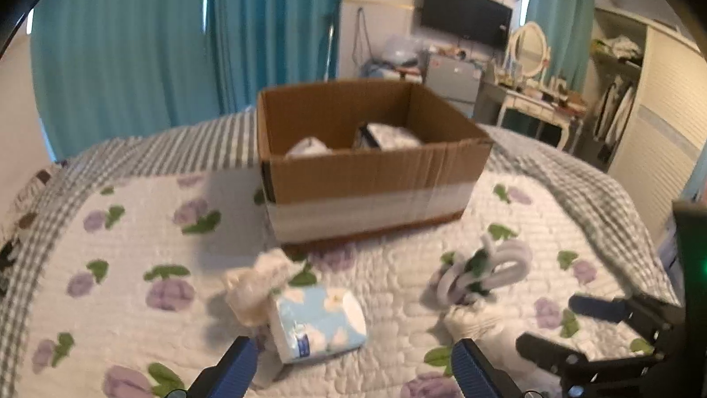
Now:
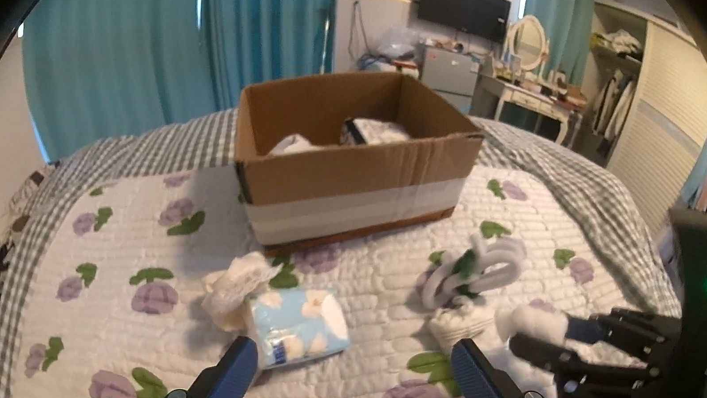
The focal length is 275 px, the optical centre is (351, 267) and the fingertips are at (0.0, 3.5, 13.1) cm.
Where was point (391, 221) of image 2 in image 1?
[406, 222]
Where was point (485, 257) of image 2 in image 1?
[495, 256]
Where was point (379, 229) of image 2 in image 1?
[393, 231]
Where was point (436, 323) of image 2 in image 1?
[450, 319]
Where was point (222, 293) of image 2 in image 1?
[250, 286]
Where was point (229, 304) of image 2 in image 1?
[255, 297]
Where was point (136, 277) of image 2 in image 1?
[151, 274]
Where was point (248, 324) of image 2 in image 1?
[271, 318]
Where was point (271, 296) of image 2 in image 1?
[293, 292]
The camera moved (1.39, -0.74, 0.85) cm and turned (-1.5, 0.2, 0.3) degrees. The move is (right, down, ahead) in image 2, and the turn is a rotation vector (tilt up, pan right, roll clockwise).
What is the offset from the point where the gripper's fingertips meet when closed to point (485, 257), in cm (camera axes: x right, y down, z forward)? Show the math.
In image 1: (495, 256)
Lens distortion: too large to triangulate
Depth ~ 19.8 cm
Right of the camera ~ 10.6 cm
Down from the camera ~ -0.8 cm
From the fingertips = (right, down, depth) - fingertips = (10.6, -0.8, 19.8) - (0.0, 3.5, 13.1) = (10.6, -4.3, 6.7) cm
Would the fingertips close on that exact spot? no
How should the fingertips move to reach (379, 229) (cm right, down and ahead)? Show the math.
In image 1: (393, 231)
Lens distortion: too large to triangulate
Depth ~ 26.7 cm
Right of the camera = (x - centre x) * depth / focal length = (379 - 351) * 26.7 / 275 = 2.7 cm
Down from the camera = (y - centre y) * depth / focal length = (229 - 267) * 26.7 / 275 = -3.7 cm
From the fingertips = (right, down, depth) - fingertips = (2.7, -3.7, 26.7) - (0.0, 3.5, 13.1) = (2.7, -7.2, 13.6) cm
Would the fingertips close on that exact spot? no
